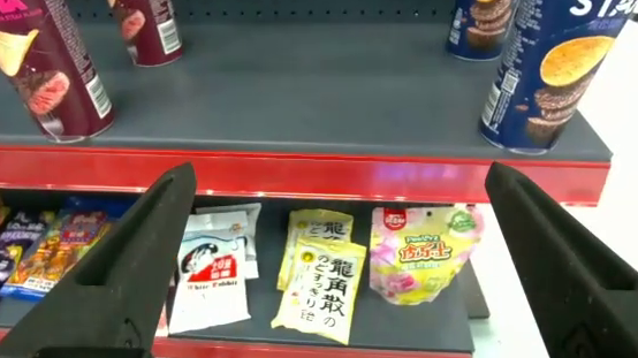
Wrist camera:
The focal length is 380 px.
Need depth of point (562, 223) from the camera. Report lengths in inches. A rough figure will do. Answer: 4 inches
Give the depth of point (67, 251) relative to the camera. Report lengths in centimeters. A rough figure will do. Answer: 71 centimeters
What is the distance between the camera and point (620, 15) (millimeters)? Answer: 256 millimeters
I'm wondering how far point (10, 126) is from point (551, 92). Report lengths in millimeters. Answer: 489 millimeters
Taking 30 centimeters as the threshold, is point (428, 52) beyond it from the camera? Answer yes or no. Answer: yes
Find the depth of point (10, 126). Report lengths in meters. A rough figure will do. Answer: 0.37 meters
